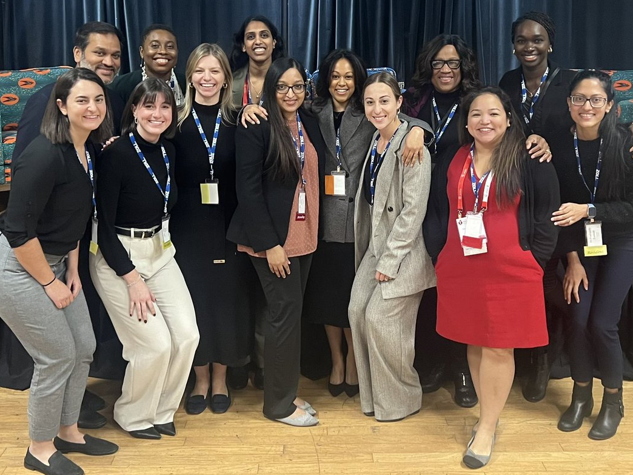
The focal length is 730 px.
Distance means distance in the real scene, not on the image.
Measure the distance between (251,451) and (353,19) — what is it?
175 inches

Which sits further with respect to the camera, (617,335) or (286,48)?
(286,48)

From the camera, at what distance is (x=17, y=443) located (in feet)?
9.27

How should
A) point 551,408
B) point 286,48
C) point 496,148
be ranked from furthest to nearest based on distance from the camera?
point 286,48, point 551,408, point 496,148

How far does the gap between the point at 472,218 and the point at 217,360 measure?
125 centimetres

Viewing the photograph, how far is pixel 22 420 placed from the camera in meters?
3.04

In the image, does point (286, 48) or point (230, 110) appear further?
point (286, 48)

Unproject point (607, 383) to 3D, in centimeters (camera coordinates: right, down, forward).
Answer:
(116, 58, 293)

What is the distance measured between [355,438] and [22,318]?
133 cm

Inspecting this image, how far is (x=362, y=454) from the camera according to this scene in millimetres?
2751

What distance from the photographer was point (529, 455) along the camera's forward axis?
273cm

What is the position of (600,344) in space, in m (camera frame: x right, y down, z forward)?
(1.12, 0.42, 2.90)

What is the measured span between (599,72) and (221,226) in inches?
61.8

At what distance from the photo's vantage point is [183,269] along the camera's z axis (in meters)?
3.00

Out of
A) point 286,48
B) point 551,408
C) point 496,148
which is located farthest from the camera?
point 286,48

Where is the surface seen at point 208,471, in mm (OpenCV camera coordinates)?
(-387, 839, 2632)

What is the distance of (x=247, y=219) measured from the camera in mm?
2819

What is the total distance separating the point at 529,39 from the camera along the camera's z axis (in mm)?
3225

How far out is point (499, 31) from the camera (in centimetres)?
637

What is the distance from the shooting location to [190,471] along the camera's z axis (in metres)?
2.63

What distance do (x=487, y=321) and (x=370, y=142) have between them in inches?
34.0

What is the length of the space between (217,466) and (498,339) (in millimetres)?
1117
